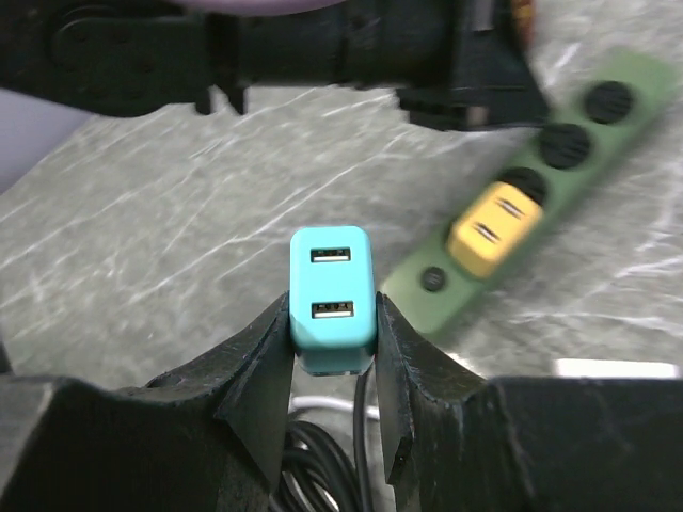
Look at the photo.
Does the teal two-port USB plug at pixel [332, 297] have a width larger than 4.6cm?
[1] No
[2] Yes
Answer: [1]
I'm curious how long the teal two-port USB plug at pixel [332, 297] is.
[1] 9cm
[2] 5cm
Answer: [2]
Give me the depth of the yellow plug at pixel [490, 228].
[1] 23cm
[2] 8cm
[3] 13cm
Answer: [1]
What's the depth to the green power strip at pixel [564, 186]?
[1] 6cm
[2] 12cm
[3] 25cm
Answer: [3]
